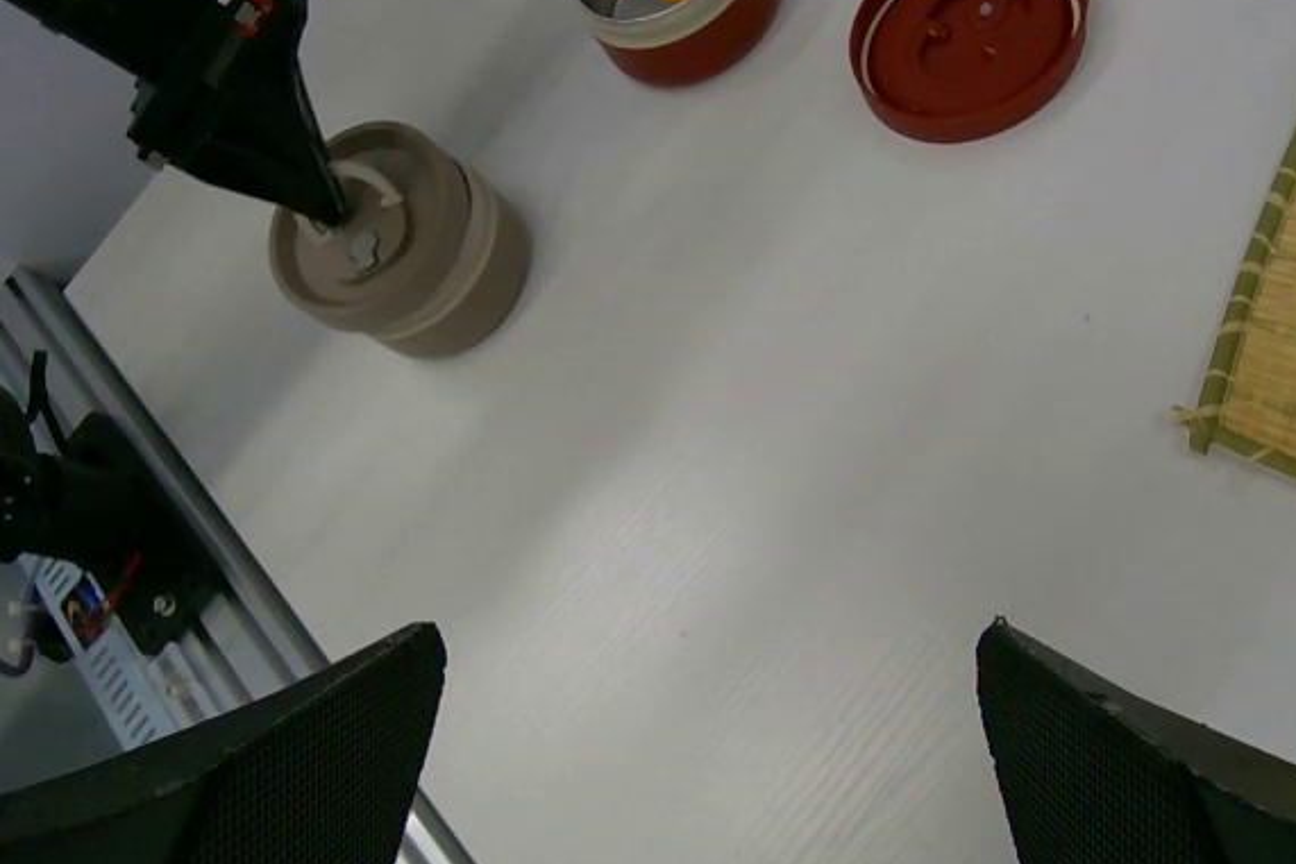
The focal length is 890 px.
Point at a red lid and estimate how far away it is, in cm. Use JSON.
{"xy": [961, 46], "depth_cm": 45.4}
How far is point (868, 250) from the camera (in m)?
0.448
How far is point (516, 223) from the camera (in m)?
0.514
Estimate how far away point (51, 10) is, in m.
0.341
